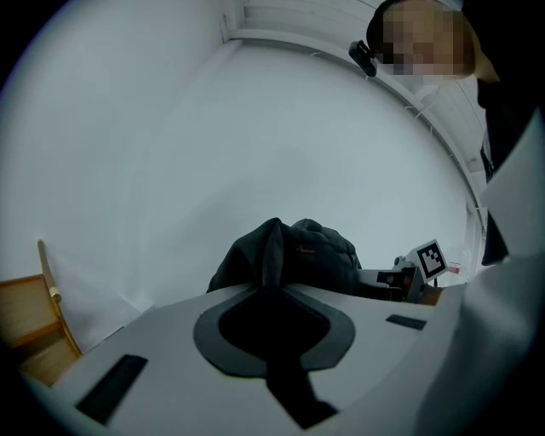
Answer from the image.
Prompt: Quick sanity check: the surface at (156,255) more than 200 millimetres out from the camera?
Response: Yes.

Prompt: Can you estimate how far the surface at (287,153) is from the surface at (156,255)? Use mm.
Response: 892 millimetres.

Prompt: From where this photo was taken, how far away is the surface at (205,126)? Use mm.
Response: 566 millimetres.

